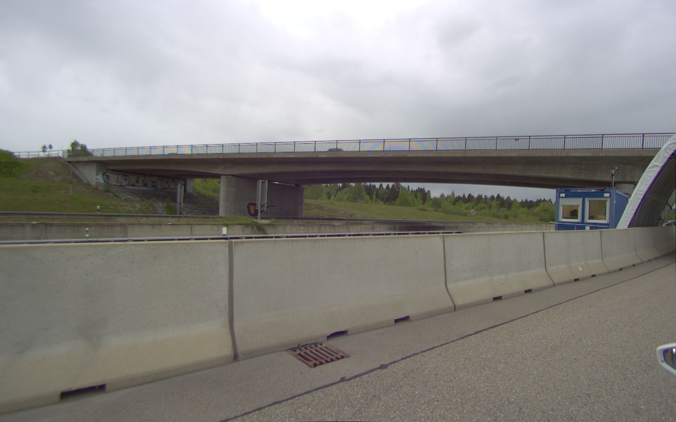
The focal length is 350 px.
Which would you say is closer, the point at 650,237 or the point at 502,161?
the point at 650,237

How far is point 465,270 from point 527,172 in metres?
28.9

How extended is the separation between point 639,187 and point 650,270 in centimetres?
479

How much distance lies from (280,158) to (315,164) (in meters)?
3.91

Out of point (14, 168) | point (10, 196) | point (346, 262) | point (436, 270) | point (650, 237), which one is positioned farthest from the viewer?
point (14, 168)

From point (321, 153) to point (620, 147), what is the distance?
83.2 feet

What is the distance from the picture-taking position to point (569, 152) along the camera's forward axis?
27.7 metres

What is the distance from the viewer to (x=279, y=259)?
12.8 feet

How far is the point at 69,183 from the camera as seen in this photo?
162 feet

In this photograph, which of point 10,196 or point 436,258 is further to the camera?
point 10,196

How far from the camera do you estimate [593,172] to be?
28.8m

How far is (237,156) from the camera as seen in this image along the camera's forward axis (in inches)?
1593

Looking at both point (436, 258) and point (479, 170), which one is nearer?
point (436, 258)

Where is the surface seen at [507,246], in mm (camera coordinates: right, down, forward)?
(3272, 626, 6813)

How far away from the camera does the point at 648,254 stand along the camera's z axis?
12877mm

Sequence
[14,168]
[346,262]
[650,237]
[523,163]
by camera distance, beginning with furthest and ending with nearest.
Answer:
1. [14,168]
2. [523,163]
3. [650,237]
4. [346,262]

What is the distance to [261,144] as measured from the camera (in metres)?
39.4

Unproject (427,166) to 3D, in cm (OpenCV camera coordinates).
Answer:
(856, -439, 3393)

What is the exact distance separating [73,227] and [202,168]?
96.0 ft

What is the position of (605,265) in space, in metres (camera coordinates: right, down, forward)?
(7.44, 1.41, 9.72)

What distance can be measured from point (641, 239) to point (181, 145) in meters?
45.5

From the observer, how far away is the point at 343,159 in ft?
121

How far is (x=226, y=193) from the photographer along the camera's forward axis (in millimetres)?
43170
